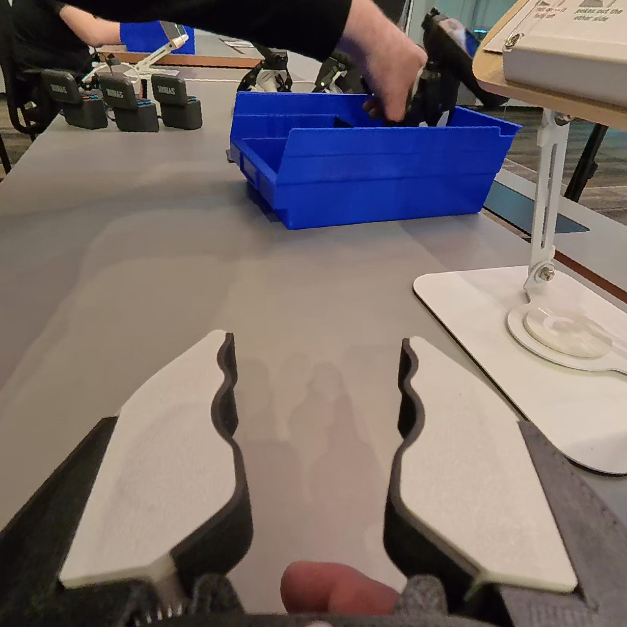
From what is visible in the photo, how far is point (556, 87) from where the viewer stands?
0.855 feet

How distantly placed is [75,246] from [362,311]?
28.3 cm

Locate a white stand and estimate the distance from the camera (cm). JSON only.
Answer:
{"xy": [598, 374], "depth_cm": 28.2}

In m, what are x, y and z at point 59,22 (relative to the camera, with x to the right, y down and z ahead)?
(-1.077, -1.213, 1.936)

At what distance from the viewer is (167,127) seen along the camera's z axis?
0.898 m

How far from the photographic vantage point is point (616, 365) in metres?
0.282

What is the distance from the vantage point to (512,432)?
86 millimetres

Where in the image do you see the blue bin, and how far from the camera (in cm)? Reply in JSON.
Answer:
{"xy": [358, 173], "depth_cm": 45.8}

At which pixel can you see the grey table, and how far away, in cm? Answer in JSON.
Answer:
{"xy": [147, 296], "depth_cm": 34.1}

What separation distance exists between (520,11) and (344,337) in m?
0.271

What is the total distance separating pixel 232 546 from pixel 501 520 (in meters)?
0.047

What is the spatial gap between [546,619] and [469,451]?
0.105 feet

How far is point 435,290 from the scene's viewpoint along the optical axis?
1.209 ft

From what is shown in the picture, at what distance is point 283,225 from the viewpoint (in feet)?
1.578

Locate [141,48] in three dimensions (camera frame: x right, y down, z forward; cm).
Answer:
(-69.5, -104.9, 182.7)

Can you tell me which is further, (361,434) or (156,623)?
(361,434)

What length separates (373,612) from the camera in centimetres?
14.2

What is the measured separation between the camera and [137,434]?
0.279ft
